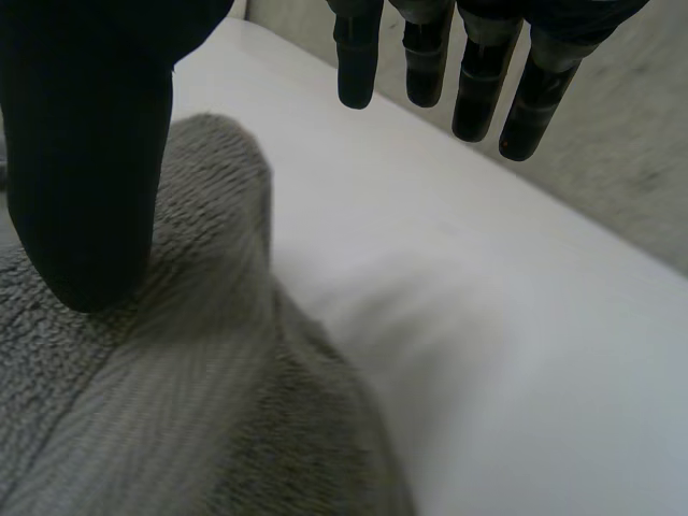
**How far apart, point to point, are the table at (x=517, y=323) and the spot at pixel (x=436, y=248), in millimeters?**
It comes to 88 mm.

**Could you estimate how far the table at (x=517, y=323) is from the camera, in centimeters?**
32.3 cm, roughly.

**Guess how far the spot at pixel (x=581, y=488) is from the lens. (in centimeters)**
The depth is 23.7 cm.

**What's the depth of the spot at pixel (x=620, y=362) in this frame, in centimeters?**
Roughly 32.3 cm.

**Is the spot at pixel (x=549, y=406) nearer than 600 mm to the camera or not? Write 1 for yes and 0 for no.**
1

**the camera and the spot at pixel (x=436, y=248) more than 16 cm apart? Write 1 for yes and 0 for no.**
1

